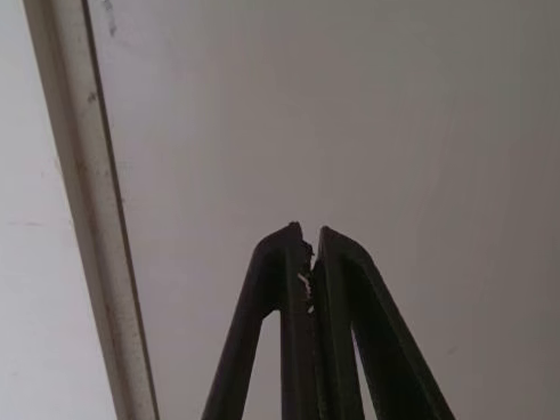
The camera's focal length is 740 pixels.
- Is pixel (66, 39) farther from the camera than pixel (490, 265)?
= nope
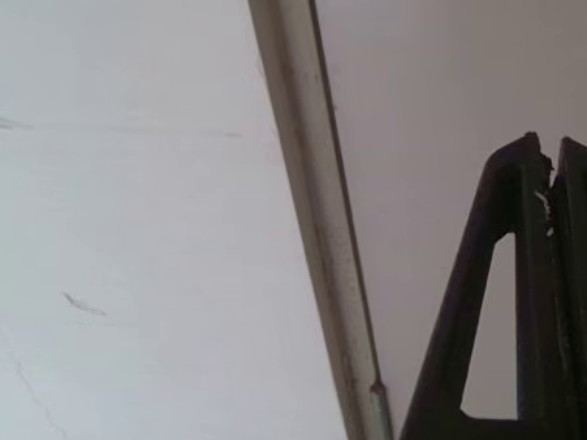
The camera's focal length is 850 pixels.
- Is pixel (22, 428) farther from the camera than pixel (136, 228)?
= yep
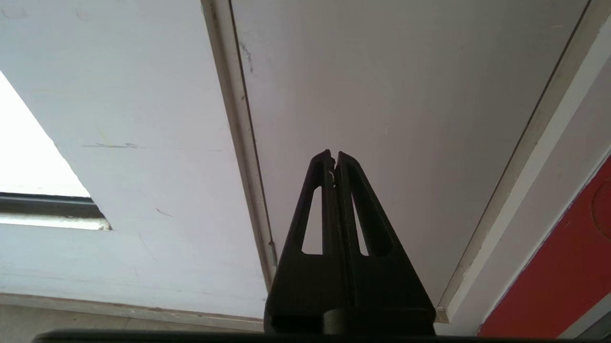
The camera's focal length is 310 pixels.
- Is pixel (417, 122) farther from the camera than pixel (451, 198)?
= nope
